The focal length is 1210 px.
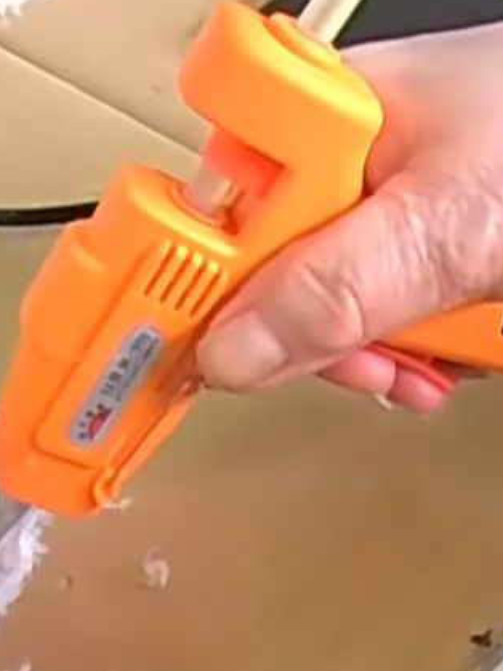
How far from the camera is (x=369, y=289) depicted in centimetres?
22.6

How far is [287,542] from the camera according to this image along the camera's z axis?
278mm

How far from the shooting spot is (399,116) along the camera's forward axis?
23.5cm

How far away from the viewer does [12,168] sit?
0.389 m

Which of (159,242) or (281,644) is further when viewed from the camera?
(281,644)

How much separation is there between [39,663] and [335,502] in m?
0.077

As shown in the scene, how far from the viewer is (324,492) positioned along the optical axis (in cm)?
28.5

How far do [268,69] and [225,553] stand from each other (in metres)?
0.115

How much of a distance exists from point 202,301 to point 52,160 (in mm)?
170

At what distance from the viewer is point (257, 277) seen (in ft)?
0.762

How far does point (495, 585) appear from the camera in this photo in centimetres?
27.2

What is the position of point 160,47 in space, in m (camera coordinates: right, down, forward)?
(-0.032, -0.104, 0.453)

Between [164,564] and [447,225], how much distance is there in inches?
4.16

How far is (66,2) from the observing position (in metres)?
0.472

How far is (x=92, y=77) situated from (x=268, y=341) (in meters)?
0.235

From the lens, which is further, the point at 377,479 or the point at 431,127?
the point at 377,479

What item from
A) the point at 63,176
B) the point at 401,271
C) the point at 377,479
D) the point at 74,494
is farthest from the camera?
the point at 63,176

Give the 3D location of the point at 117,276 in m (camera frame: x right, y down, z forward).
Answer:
(-0.025, -0.011, 0.234)

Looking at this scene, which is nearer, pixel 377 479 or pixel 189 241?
pixel 189 241

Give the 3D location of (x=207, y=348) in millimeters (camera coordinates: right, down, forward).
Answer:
(-8, 3, 233)

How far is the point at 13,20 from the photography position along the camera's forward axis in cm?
46.0

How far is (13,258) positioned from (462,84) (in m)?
0.168

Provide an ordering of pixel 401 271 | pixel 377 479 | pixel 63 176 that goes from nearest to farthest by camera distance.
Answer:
pixel 401 271
pixel 377 479
pixel 63 176
